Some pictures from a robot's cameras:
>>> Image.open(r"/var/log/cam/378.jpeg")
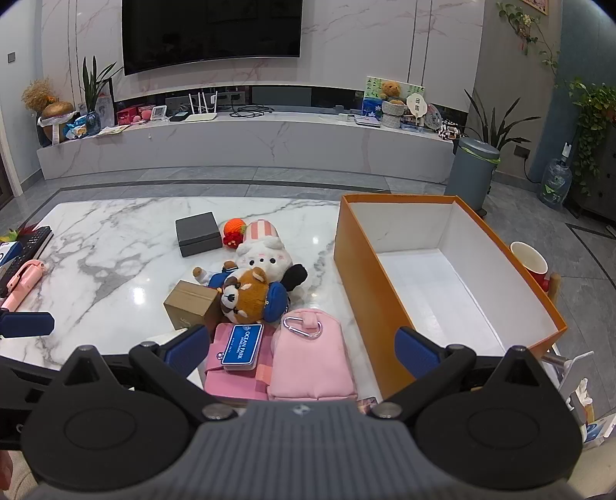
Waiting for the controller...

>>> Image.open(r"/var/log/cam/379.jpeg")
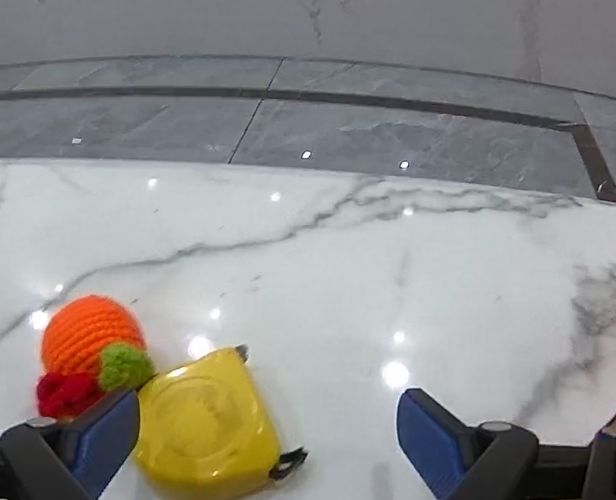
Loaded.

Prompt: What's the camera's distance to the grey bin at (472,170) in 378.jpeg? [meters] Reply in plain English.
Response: About 1.268 m.

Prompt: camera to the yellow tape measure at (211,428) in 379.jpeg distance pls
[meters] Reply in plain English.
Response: That's 0.176 m.

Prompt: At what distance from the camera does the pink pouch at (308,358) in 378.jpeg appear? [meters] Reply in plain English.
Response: The camera is 0.292 m from the pink pouch at (308,358) in 378.jpeg.

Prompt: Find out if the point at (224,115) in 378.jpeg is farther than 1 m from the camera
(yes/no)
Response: Yes

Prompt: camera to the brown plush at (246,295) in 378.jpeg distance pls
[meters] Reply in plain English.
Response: That's 0.319 m.

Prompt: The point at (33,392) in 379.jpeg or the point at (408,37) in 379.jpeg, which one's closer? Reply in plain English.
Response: The point at (33,392) in 379.jpeg is the nearer one.

